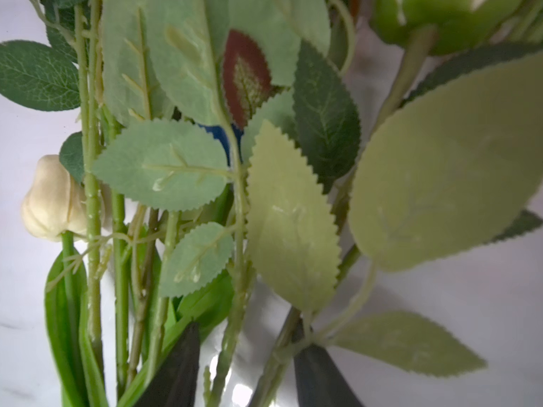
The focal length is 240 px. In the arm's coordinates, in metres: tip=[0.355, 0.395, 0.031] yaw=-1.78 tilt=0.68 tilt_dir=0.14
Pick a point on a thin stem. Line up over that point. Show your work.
Thin stem: pixel (160, 332)
Spot straight below the gripper: (245, 339)
Gap right in the image ≈ -0.027 m
Gap up in the image ≈ 0.006 m
Image right, in the arm's axes = (cos(yaw), sin(yaw)) = (cos(-1.78), sin(-1.78)) = (-0.208, -0.978)
Image up, in the arm's axes = (-sin(yaw), cos(yaw)) = (0.978, -0.208)
Move = gap right × image right + gap up × image up = -0.027 × (-0.208, -0.978) + 0.006 × (0.978, -0.208) = (0.011, 0.025) m
Goal = tip + move = (0.355, 0.395) + (0.011, 0.025) = (0.366, 0.420) m
Distance to move = √(0.011² + 0.025²) = 0.027 m
Lined up before the move (within 0.02 m)? 0.027 ≥ 0.02, so no
